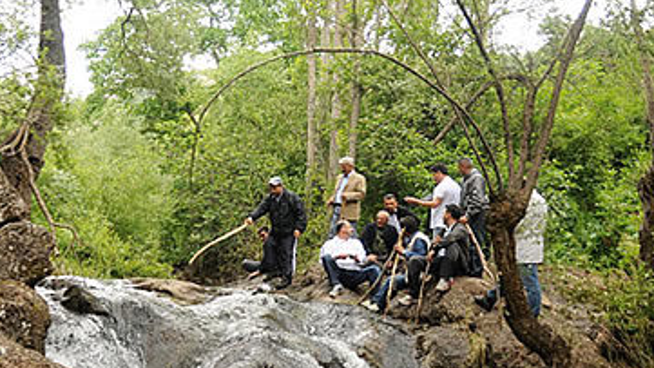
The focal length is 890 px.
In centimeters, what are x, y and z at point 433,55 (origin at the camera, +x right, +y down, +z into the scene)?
(196, -236, 1671)

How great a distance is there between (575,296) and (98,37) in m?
34.5

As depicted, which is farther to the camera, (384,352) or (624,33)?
(624,33)

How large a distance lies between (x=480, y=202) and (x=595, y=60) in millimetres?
8433

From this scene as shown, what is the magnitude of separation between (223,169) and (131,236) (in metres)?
3.13

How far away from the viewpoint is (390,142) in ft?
66.6

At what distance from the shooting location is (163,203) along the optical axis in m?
23.3

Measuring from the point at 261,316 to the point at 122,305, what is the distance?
2.07 metres

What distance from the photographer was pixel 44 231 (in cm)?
1033

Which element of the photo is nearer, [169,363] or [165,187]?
[169,363]

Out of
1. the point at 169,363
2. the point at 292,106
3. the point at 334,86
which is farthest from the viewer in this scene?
the point at 292,106

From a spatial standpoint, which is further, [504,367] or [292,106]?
[292,106]

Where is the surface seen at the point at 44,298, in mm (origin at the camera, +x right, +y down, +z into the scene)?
(-3300, 1329, 10155)

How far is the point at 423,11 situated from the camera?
18600 mm

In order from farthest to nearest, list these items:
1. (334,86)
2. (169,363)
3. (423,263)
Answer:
(334,86), (423,263), (169,363)

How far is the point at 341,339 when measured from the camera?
39.0 ft

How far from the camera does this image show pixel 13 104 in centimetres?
1099

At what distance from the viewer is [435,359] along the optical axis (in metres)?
11.3

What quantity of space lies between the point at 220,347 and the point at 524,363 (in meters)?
3.77

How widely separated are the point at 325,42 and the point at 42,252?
1256 cm

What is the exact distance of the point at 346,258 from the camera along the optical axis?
544 inches

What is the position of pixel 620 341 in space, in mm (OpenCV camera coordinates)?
(3555, 1919, 10857)

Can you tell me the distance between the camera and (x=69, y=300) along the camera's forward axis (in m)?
10.3
